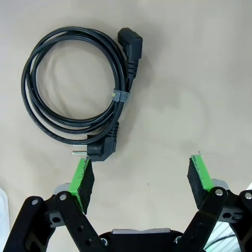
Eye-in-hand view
Query: How much distance separates the camera from the tan table near x=225, y=78 (inches)?
Result: approximately 8.3 inches
Query: Which of point x=152, y=111 and point x=119, y=215 is at the front, depth-wise?
Result: point x=152, y=111
Query: Camera-to-point x=175, y=43 range (inches)?
Result: approximately 8.3 inches
Query: Need to know how much deeper point x=143, y=228 is than point x=207, y=108. I need it in inches.
Result: approximately 2.8 inches
Query: the depth at point x=243, y=11 (inches)?
Result: approximately 7.1 inches
